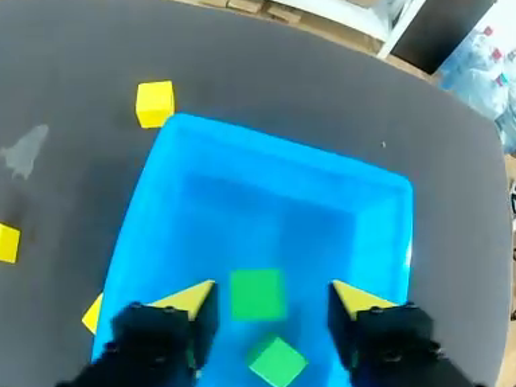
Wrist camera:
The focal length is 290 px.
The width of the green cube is 1.3 in.
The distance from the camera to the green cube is 6.8 in.
